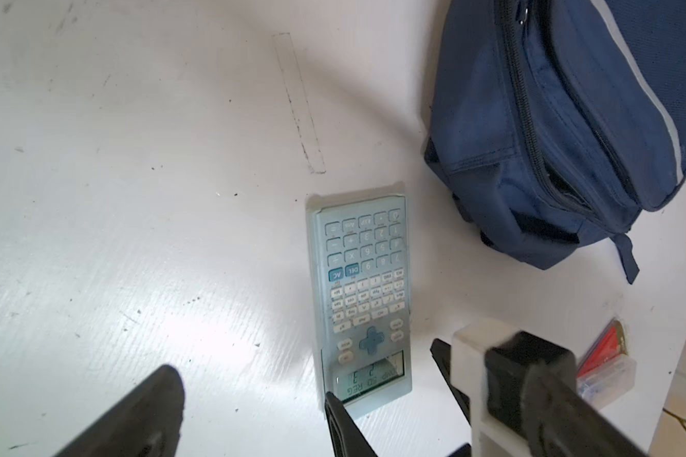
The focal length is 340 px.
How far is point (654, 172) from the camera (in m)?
0.28
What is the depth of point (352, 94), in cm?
24.6
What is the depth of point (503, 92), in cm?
21.1
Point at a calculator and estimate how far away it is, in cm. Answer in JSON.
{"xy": [361, 299], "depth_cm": 26.7}
